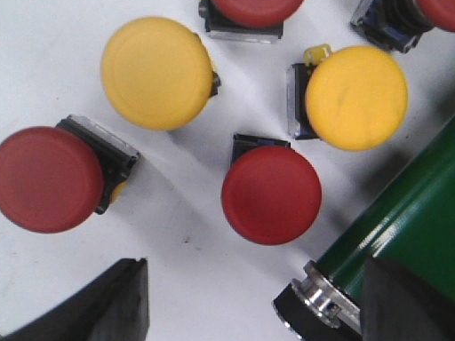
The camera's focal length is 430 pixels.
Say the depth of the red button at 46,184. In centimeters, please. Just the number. 15.6
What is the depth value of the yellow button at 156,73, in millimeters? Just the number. 152
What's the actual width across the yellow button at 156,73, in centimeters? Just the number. 3.8
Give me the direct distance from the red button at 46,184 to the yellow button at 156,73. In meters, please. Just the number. 0.056
